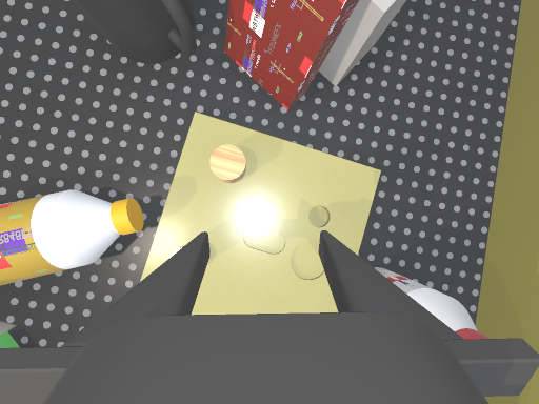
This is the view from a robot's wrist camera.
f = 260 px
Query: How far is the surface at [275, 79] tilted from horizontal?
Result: 75 degrees
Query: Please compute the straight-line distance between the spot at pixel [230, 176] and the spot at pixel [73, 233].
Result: 0.128 m
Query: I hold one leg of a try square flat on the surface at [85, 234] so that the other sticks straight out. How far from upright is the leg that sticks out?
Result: 39 degrees
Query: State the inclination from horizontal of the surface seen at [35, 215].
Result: 25 degrees
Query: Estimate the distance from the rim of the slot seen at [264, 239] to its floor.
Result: 0.004 m
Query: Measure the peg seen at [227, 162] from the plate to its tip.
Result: 0.026 m
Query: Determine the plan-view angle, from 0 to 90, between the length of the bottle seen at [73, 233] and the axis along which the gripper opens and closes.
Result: 13 degrees
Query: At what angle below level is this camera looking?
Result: 86 degrees
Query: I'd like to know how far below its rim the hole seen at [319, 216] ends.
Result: 0.007 m
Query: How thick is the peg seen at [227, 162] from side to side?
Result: 0.032 m
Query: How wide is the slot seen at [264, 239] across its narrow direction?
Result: 0.023 m
